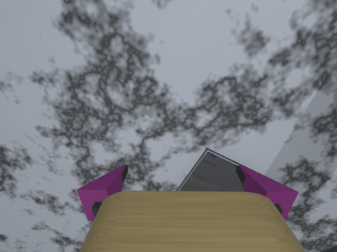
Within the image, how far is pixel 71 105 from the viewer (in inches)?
7.52

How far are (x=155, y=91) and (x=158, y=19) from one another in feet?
0.24

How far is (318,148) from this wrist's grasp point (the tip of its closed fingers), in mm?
192

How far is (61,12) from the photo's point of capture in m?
0.15

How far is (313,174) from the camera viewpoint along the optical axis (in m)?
0.22

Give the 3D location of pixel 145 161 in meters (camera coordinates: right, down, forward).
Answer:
(-0.033, 0.052, 0.220)

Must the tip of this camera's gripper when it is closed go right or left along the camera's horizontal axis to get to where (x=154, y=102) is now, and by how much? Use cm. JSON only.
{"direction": "left", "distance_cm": 3.1}

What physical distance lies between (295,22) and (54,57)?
25.5cm

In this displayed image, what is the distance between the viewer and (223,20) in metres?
0.15

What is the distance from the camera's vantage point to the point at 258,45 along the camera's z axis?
0.16 m

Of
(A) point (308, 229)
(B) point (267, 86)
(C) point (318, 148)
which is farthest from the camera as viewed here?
(A) point (308, 229)

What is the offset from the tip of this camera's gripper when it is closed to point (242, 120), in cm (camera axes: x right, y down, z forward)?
(8.0, -4.9, 3.6)

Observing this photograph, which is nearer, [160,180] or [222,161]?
[222,161]

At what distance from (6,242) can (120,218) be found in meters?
0.42

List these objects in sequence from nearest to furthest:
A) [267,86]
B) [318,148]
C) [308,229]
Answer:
1. [267,86]
2. [318,148]
3. [308,229]

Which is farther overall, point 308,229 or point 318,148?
point 308,229

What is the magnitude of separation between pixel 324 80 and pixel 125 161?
0.861 feet

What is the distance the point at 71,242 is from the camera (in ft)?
0.99

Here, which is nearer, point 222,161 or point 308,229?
point 222,161

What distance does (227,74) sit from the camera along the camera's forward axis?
0.17 meters

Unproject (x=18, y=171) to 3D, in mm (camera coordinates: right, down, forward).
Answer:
(-231, 71, 236)

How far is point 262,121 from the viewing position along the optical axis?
0.623ft

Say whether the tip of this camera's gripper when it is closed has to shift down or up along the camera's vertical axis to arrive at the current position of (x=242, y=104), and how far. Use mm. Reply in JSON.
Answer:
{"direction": "up", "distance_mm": 68}

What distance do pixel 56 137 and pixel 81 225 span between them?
18.1 centimetres

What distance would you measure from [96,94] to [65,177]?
14.8 centimetres

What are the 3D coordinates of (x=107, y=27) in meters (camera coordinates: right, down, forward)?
(-0.063, -0.102, 0.157)

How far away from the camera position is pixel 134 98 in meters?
0.18
